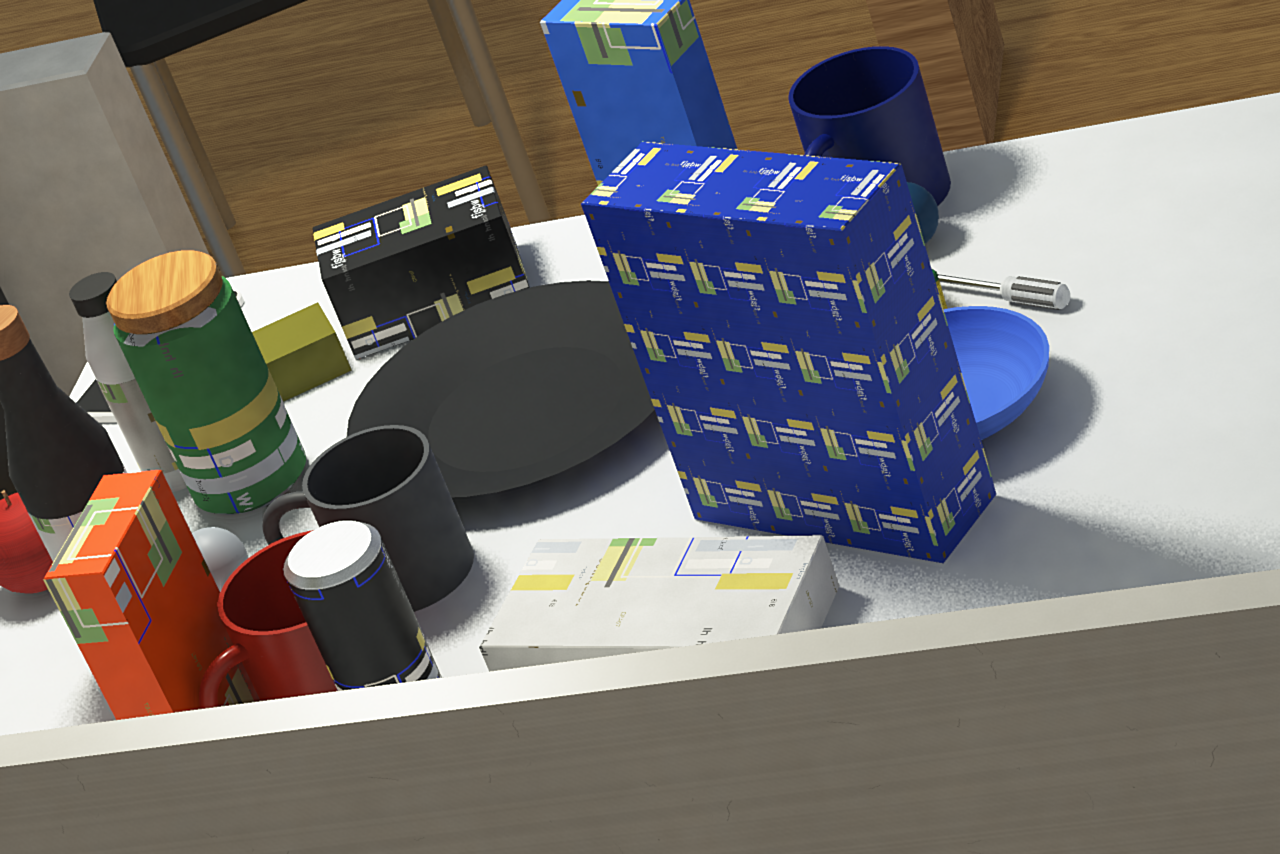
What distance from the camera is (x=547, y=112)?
4097 mm

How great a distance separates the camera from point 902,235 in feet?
5.018

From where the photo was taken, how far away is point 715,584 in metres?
1.586

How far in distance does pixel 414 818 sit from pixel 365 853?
31mm

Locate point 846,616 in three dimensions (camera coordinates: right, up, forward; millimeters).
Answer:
(110, -101, 1591)

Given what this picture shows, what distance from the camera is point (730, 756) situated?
3.761 ft

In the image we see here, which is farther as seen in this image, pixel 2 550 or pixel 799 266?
pixel 2 550

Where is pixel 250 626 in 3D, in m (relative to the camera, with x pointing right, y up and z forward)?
(-0.216, -0.110, 1.661)

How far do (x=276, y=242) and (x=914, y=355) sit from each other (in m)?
2.559

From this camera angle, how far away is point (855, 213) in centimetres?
149.4

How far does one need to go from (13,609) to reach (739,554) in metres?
0.498

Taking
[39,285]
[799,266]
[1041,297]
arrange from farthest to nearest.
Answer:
1. [39,285]
2. [1041,297]
3. [799,266]

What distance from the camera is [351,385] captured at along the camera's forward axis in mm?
1933

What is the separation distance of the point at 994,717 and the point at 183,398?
799 millimetres

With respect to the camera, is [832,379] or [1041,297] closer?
[832,379]

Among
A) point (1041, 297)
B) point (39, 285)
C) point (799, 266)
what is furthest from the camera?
point (39, 285)

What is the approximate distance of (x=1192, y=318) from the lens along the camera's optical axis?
67.63 inches

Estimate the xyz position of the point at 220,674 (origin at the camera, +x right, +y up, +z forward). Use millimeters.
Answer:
(-224, -132, 1603)

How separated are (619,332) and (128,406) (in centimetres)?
30.7

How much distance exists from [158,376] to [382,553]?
1.003ft

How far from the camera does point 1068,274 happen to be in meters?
1.792

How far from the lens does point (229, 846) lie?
121.9 centimetres
